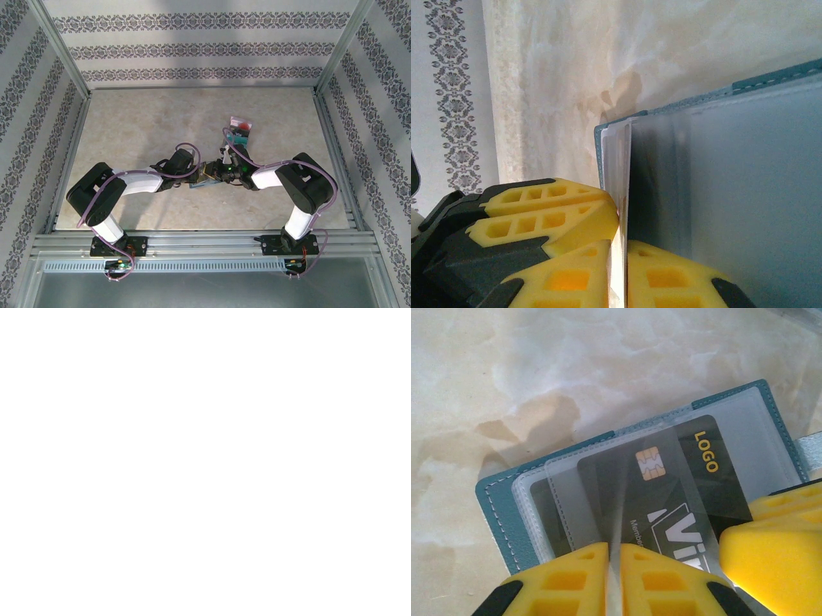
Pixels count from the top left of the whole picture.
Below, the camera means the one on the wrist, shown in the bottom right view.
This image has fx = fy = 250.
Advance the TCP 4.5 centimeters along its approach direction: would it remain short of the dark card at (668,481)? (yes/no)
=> No.
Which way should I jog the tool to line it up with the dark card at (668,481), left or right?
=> Right.
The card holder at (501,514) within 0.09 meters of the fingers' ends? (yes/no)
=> Yes.
